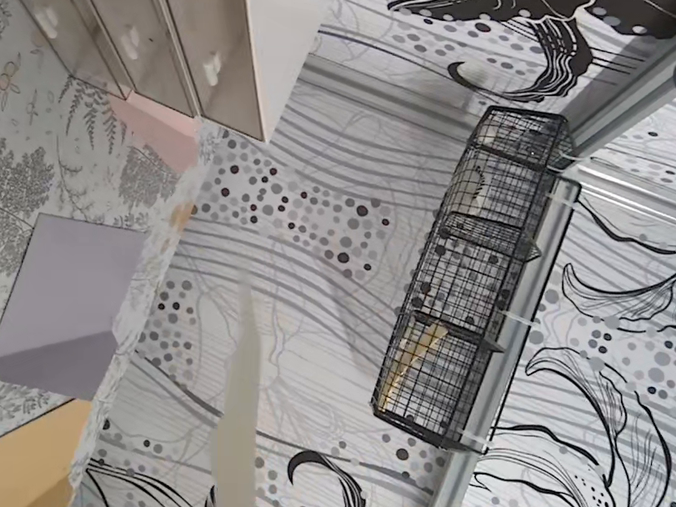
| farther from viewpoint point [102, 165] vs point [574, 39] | point [574, 39] |
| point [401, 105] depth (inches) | 32.0 |
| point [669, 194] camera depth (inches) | 31.2 |
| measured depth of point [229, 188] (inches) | 31.9 |
